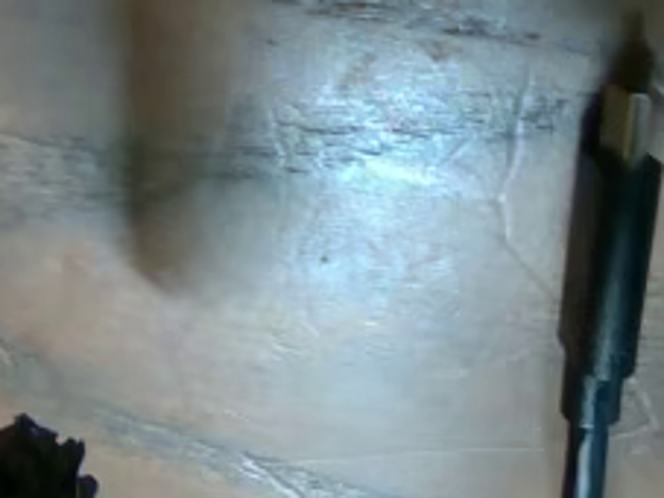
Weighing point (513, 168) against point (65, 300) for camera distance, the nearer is point (513, 168).
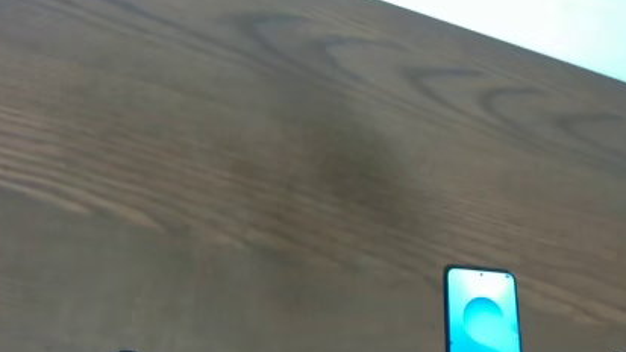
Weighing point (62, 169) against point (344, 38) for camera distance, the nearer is point (62, 169).
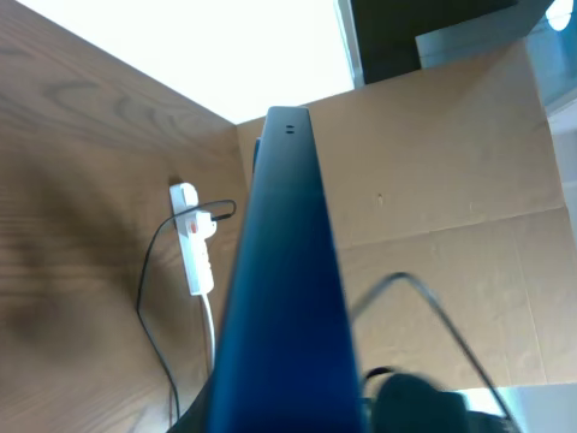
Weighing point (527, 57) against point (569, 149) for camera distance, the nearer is point (527, 57).
